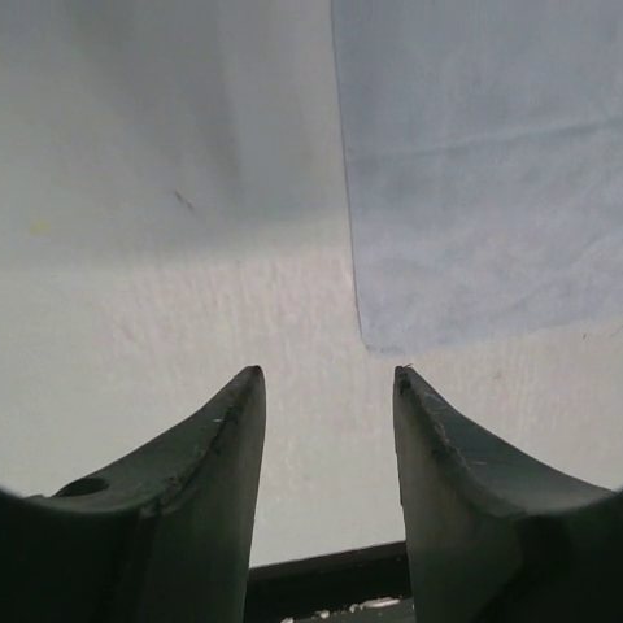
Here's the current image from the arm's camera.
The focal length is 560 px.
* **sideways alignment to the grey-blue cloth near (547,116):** right by 6.8 cm
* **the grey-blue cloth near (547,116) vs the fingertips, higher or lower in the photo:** higher
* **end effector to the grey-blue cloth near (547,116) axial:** 7.6 cm
